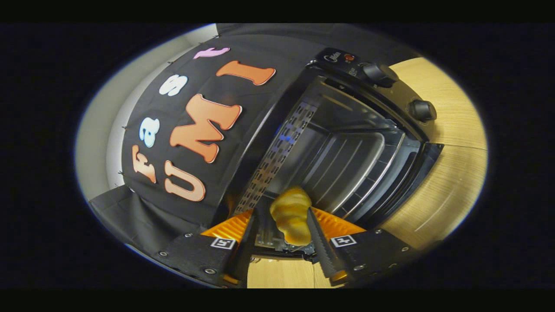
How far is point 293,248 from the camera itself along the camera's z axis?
192 mm

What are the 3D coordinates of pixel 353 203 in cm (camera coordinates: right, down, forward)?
(9.4, 6.2, 15.9)

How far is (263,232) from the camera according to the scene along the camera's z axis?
8.68 inches

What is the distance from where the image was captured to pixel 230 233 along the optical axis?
0.291ft

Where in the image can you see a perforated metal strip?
[277,156]

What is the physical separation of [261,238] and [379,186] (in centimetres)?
19.8

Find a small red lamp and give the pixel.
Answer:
(349, 57)

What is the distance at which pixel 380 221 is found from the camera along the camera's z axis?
132 millimetres

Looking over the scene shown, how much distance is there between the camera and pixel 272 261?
30.8cm

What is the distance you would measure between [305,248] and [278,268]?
172 millimetres

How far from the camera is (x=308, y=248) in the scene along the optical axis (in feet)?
0.625

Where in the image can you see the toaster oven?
(347, 147)

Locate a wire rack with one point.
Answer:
(382, 175)

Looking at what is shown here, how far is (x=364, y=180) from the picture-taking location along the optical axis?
0.159 metres

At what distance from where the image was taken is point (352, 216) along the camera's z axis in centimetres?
15.6

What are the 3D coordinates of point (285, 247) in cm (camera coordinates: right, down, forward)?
(0.8, 16.6, 19.8)
